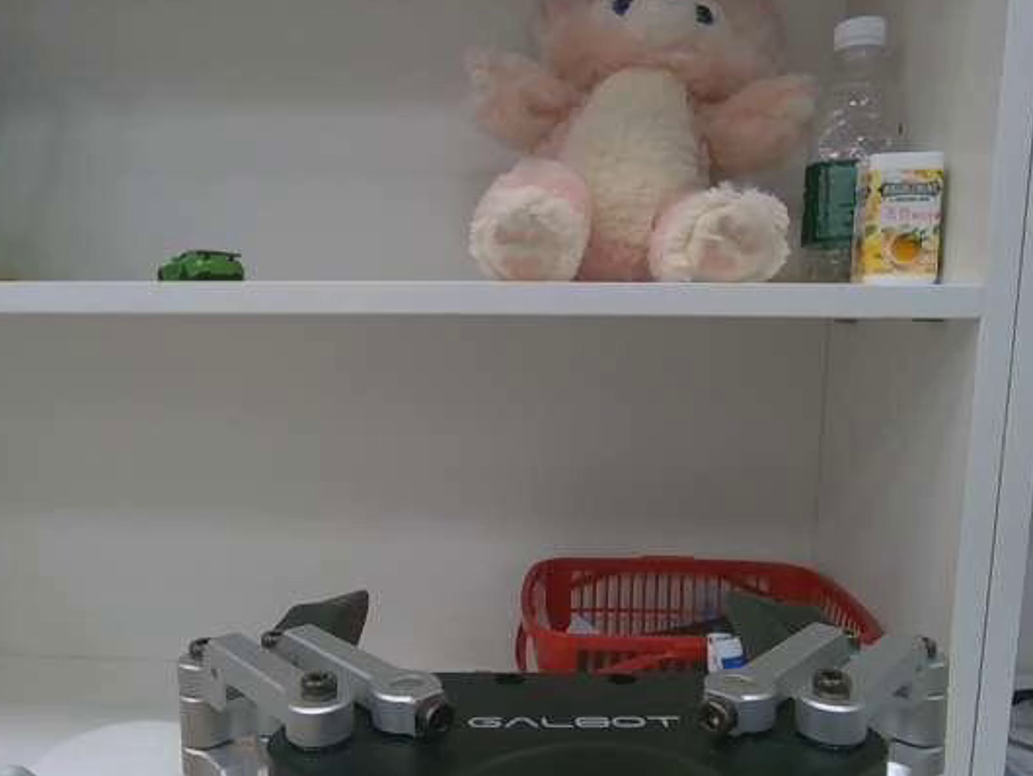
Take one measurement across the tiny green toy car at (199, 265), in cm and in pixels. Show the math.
True size ≈ 5.2 cm
Endpoints: (166, 265), (240, 265)
Apparent size = 240 - 166 = 74 px
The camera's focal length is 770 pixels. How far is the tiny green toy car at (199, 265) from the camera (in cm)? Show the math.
Depth = focal length × true size / apparent size = 770 × 5.2 / 74 = 54.1 cm
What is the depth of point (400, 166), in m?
0.66
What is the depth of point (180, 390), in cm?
70.0
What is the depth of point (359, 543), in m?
0.71
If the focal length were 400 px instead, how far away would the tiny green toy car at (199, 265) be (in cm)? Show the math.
Depth = focal length × true size / apparent size = 400 × 5.2 / 74 = 28.1 cm
